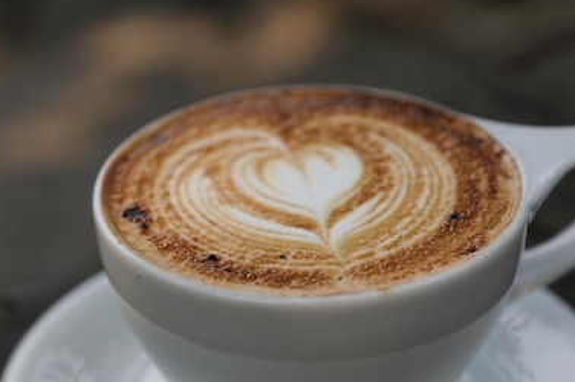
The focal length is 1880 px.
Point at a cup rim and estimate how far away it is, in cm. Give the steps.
Location: (306, 297)
Endpoints: (95, 223), (526, 214)
Apparent size = sqrt((526 - 95)^2 + (223 - 214)^2) = 431 px
Physical size: about 9.6 cm
Distance from the camera = focal length * physical size / apparent size = 1880 * 9.6 / 431 = 41.9 cm
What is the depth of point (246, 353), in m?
0.42
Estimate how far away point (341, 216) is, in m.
0.45
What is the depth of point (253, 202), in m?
0.46
